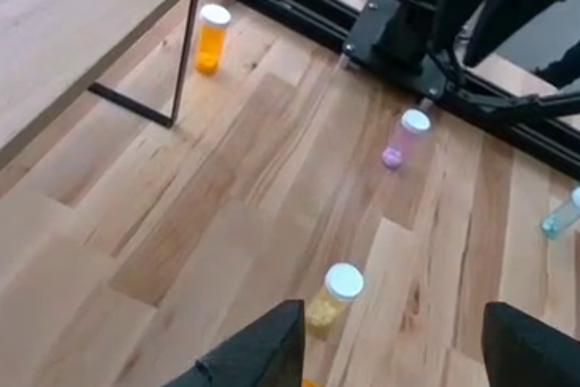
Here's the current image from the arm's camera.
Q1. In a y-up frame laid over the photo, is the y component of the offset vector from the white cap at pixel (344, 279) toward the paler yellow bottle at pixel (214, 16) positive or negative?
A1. positive

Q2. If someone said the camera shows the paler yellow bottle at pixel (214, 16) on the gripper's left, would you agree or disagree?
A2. agree

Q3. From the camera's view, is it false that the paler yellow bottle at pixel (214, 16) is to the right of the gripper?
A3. yes

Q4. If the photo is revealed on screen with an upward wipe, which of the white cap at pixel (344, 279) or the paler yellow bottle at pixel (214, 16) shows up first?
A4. the white cap

